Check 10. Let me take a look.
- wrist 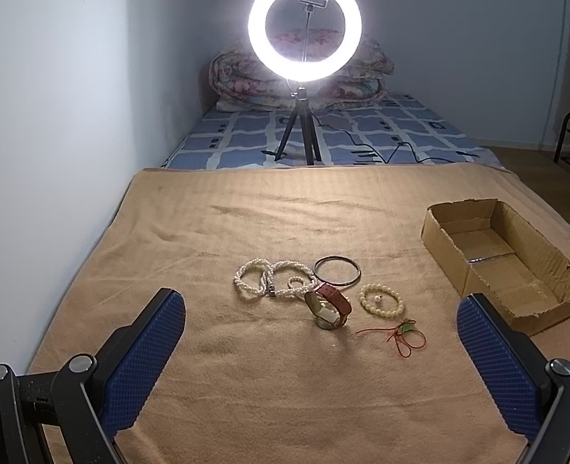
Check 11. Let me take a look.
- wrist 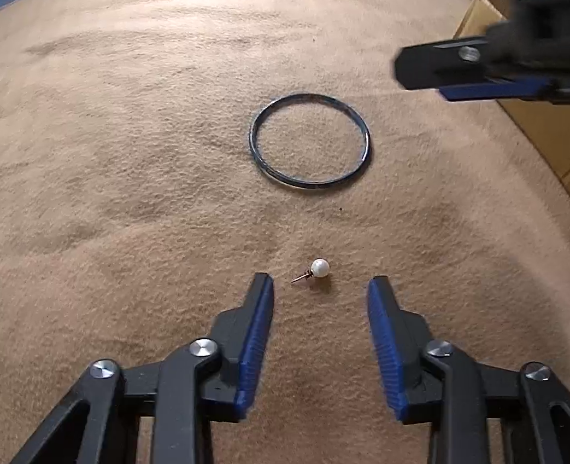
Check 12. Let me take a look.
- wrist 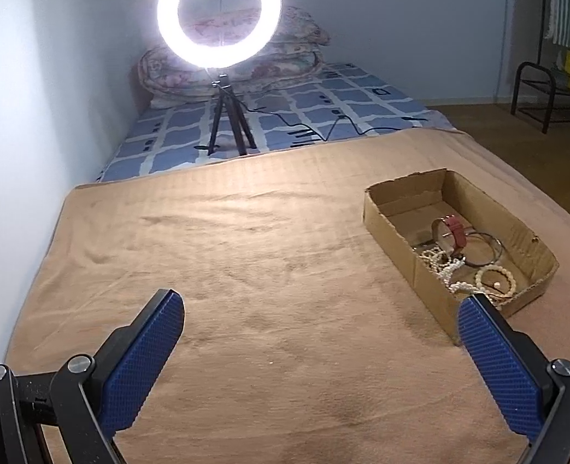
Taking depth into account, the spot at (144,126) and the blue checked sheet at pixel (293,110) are 20.6 inches apart.
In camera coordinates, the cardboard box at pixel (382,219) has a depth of 16.4 inches.
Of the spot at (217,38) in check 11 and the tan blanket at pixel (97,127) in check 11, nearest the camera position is the tan blanket at pixel (97,127) in check 11.
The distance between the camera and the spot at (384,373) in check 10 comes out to 13.3 inches.
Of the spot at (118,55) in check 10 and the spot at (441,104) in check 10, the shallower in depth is the spot at (118,55) in check 10.
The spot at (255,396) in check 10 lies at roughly 12.8 inches from the camera.
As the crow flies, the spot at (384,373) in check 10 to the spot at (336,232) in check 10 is 11.0 inches.
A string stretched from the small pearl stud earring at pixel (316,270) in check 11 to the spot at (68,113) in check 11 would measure 7.5 inches.
